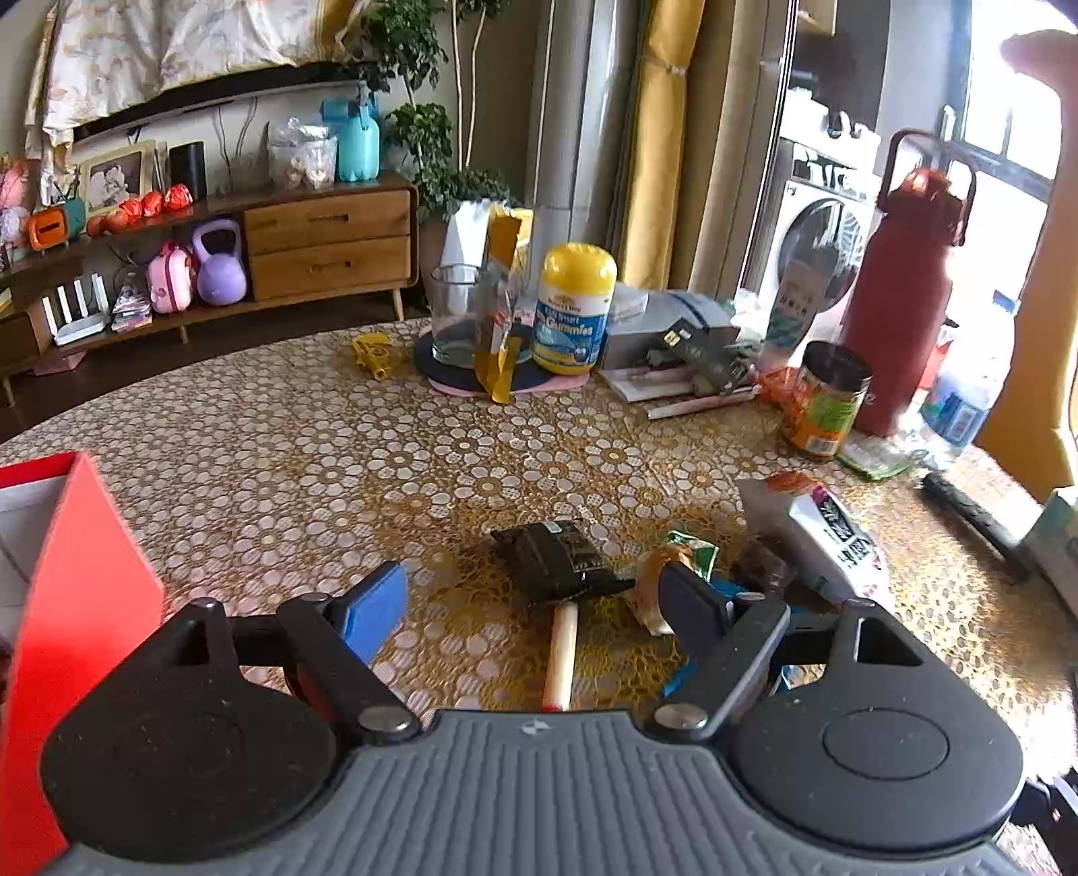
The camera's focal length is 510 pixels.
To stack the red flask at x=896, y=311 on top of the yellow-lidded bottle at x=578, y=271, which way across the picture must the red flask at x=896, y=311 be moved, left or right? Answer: left
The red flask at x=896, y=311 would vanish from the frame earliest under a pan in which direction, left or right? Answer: left
